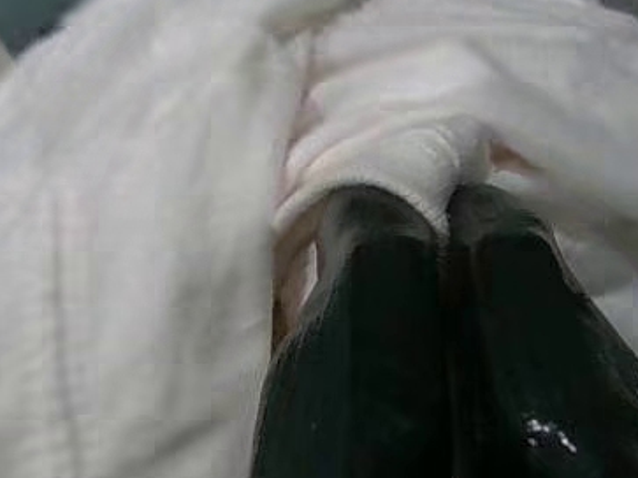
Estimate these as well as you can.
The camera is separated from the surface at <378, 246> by 72 mm.
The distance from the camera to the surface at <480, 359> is 65 mm.
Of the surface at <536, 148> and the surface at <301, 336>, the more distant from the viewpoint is the surface at <536, 148>.
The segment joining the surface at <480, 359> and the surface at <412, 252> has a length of 13 mm.
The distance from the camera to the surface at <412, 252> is 72 mm.
